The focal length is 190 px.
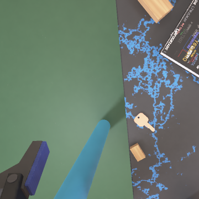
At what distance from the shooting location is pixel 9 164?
1.477m

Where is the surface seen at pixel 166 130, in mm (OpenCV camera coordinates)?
(133, 61, 365)

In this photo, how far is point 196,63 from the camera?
30.7cm

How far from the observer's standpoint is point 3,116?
4.670 ft

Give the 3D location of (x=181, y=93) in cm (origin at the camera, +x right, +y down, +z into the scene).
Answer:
(15.6, -1.2, 35.0)

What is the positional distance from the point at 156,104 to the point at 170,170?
5.50 inches

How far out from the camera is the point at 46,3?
1.253 metres

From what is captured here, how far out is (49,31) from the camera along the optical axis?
127.8 centimetres

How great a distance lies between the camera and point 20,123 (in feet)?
4.629

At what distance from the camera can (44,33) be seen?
1285 millimetres

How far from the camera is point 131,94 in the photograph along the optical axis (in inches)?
14.39
